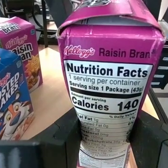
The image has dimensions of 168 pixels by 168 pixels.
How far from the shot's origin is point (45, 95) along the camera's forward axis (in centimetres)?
29.6

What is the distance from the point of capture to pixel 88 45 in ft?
0.201

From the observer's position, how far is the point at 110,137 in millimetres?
85

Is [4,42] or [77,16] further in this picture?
[4,42]

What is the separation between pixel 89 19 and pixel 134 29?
0.019 metres

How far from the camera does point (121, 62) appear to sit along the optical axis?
2.44 inches

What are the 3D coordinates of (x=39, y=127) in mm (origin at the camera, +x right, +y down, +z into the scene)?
(-72, 70, 248)

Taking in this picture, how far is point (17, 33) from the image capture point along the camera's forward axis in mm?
215

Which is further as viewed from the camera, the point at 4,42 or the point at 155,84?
the point at 155,84

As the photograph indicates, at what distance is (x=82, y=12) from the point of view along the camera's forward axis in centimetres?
6.3

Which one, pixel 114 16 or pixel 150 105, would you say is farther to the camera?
pixel 150 105

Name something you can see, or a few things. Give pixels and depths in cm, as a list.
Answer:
- pink Raisin Bran box (107,70): 6.4 cm

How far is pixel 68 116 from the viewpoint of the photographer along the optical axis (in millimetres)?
83

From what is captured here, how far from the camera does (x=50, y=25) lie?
57.5 centimetres

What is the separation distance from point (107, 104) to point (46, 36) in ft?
1.229

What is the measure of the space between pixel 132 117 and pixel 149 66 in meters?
0.030

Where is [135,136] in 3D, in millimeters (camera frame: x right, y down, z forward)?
(29, 29, 83)

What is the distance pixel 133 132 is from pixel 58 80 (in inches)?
10.25
